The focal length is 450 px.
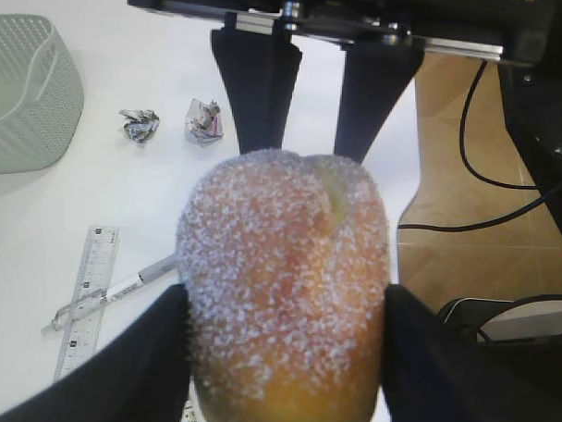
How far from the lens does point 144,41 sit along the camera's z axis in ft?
1.855

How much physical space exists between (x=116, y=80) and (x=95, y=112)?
49 millimetres

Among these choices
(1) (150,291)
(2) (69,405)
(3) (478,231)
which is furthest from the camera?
(3) (478,231)

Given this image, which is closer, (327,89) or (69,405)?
(69,405)

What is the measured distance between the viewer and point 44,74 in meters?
0.441

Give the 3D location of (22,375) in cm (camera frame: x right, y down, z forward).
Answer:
(-21.9, 13.9, 39.1)

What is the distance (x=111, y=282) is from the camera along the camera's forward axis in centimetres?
41.6

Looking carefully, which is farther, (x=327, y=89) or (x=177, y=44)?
(x=177, y=44)

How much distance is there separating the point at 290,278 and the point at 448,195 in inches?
45.96

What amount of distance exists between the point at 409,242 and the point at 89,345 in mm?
884

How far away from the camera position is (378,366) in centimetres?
10.4

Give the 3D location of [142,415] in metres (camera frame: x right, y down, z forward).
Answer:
(-0.025, 0.037, 0.084)

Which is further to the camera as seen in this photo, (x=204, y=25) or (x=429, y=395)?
(x=204, y=25)

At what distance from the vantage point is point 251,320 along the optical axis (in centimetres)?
9.6

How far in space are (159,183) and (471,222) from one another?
2.973 ft

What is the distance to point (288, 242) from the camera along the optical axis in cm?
9.9

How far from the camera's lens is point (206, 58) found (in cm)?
53.6

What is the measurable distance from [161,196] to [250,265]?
374mm

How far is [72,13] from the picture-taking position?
2.001 feet

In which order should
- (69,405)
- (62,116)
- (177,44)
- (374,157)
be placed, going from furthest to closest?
1. (177,44)
2. (62,116)
3. (374,157)
4. (69,405)

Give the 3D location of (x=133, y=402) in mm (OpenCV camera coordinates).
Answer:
(-25, 33, 79)

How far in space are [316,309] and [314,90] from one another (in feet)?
1.392

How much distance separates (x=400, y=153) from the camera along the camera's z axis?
440 millimetres
